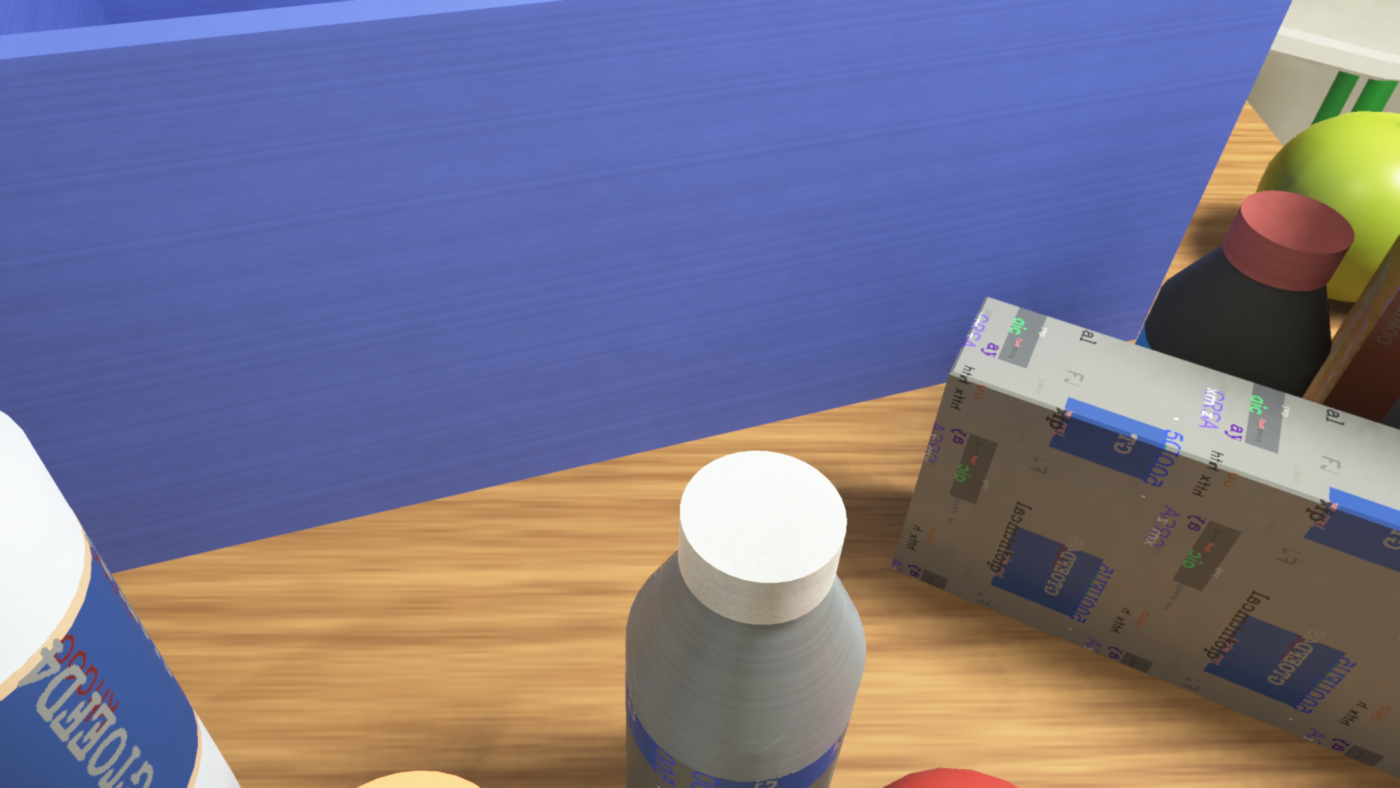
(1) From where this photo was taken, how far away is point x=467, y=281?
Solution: Roughly 29.5cm
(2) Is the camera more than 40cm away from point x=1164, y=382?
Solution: No
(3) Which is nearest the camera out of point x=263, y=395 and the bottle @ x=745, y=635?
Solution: The bottle @ x=745, y=635
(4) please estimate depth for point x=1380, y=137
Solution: Roughly 41.1cm
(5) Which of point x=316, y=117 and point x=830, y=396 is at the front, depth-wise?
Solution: Point x=316, y=117
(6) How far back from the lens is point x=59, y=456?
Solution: Roughly 29.0cm
